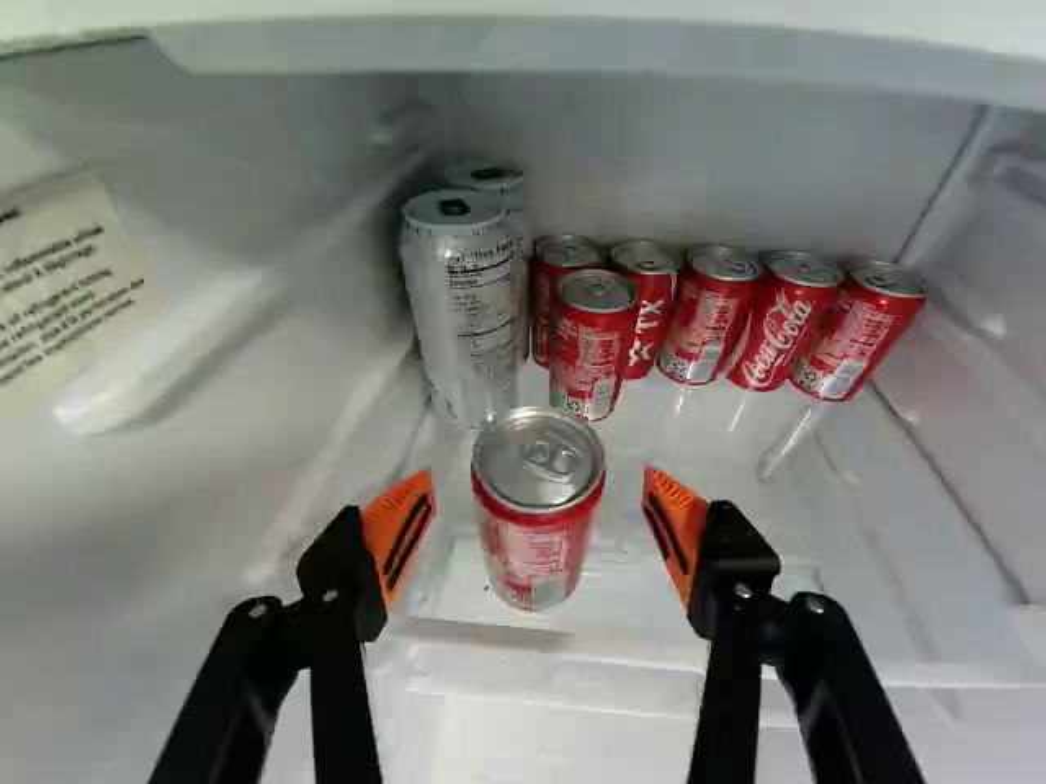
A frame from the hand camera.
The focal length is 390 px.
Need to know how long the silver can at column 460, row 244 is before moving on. 146 mm
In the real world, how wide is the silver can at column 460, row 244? 60 mm
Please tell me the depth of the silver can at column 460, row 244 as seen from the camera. 195 mm
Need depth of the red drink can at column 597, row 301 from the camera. 246 mm
